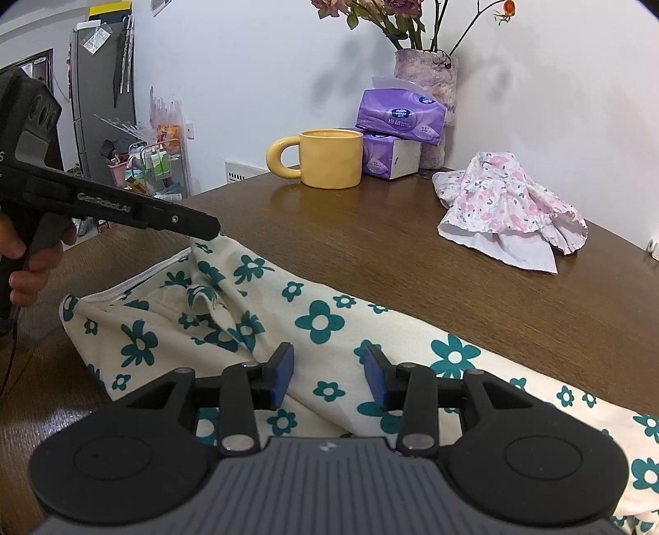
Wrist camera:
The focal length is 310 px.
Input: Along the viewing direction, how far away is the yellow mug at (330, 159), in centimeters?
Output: 41.0 cm
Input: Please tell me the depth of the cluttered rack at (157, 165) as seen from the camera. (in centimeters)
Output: 138.4 cm
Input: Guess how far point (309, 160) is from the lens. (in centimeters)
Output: 42.2 cm
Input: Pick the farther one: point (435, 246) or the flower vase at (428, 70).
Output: the flower vase at (428, 70)
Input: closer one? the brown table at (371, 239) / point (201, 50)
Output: the brown table at (371, 239)
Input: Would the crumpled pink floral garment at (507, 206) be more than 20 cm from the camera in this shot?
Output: yes
